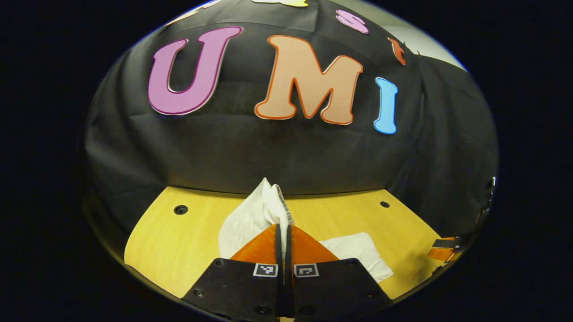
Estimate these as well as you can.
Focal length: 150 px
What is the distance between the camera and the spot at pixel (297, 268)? approximately 6.2 cm
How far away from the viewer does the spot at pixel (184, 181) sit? approximately 42.4 cm
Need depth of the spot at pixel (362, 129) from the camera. approximately 46.1 cm
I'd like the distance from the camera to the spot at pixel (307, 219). approximately 44.3 cm
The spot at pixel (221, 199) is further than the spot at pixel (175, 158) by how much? approximately 10.9 cm
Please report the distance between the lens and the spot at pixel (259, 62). approximately 26.8 cm
